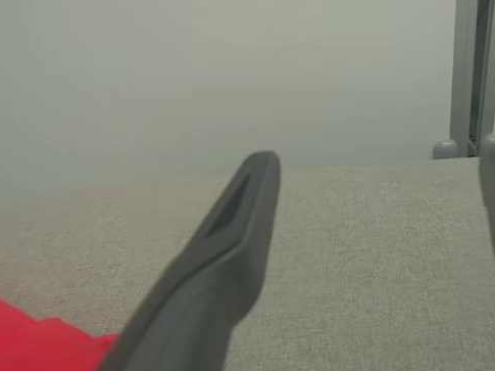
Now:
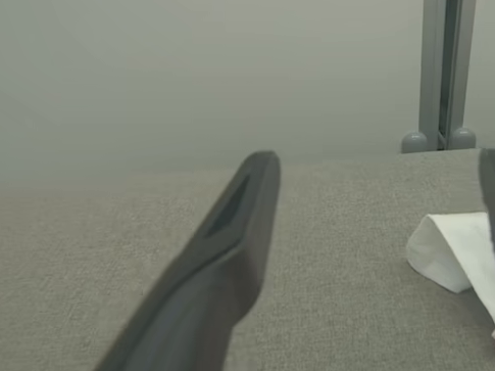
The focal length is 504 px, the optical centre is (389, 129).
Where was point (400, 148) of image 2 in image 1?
[431, 154]
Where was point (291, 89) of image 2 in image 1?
[328, 96]
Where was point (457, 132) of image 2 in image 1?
[487, 139]
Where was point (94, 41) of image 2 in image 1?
[146, 51]
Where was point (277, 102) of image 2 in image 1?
[314, 109]
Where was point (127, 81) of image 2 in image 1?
[175, 88]
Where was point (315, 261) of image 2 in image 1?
[355, 256]
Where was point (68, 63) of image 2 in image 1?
[123, 72]
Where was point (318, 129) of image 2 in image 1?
[353, 134]
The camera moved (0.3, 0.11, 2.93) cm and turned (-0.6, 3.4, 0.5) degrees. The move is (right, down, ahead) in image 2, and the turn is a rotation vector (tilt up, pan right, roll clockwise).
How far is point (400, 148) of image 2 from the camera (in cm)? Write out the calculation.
In image 1: (431, 154)
Lens distortion: small
With the camera's turn undone = (431, 154) rotated by (0.6, -3.4, -0.5) degrees = (401, 148)
Shift in x = 401 − 400 = 1 px, too small to triangulate
Depth by eye ≈ 77.9 cm
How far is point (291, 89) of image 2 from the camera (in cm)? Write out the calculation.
In image 1: (328, 96)
Lens distortion: small
With the camera's turn undone = (328, 96) rotated by (0.6, -3.4, -0.5) degrees = (297, 91)
Shift in x = 297 − 291 = 6 px, too small to triangulate
Depth by eye ≈ 71.0 cm
